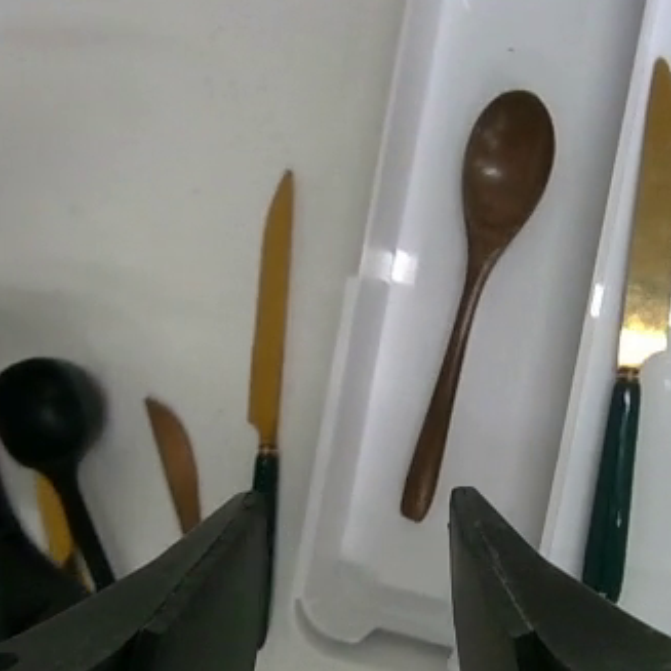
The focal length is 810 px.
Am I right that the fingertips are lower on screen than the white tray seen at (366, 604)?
No.
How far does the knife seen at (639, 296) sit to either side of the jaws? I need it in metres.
From here, 0.096 metres right.
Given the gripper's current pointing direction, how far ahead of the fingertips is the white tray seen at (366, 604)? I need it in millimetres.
63 millimetres along the approach axis.
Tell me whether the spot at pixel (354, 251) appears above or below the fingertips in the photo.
The spot at pixel (354, 251) appears above the fingertips in the photo.
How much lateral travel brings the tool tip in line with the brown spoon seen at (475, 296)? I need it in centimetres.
It's 3.9 centimetres right.
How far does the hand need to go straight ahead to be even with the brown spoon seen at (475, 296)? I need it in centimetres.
Approx. 14.4 centimetres.
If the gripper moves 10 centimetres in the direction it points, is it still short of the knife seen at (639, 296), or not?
yes
